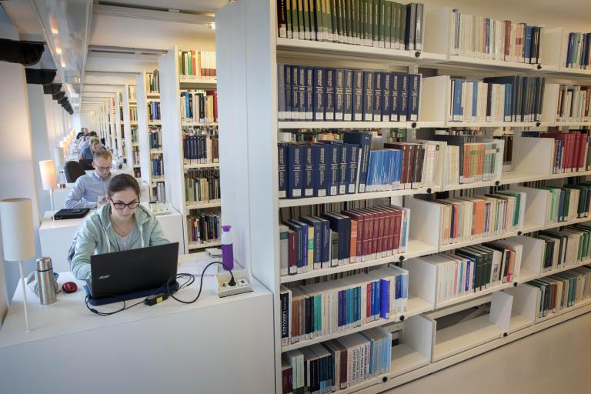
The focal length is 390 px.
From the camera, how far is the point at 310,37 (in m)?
2.13

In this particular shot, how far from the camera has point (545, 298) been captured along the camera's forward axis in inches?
139

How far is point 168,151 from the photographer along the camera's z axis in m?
4.75

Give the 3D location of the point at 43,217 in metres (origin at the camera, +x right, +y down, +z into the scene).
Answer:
(-2.89, 0.23, 4.52)

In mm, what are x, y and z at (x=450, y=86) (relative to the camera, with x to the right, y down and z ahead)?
(1047, -746, 2662)

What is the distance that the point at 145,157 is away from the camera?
5.71m

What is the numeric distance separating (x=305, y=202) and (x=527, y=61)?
7.13ft

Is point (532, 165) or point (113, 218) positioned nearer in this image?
point (113, 218)

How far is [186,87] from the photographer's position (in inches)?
185

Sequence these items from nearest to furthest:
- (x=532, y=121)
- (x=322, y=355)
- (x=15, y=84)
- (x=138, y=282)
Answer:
(x=138, y=282) < (x=322, y=355) < (x=532, y=121) < (x=15, y=84)

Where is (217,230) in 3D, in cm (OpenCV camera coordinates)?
(-93, 40, 468)

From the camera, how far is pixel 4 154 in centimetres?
371

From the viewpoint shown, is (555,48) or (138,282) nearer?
(138,282)

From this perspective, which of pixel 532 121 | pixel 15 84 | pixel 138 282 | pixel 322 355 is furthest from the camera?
pixel 15 84

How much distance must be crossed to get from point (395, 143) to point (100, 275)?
1.94m

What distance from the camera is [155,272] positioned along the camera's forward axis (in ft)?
6.91

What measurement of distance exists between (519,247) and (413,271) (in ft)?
3.18

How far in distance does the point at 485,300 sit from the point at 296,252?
7.36 ft

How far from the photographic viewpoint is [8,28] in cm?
373

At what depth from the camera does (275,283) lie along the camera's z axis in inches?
86.7

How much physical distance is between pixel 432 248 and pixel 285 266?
117 cm

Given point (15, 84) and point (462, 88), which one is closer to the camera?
point (462, 88)

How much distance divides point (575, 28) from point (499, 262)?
269 cm
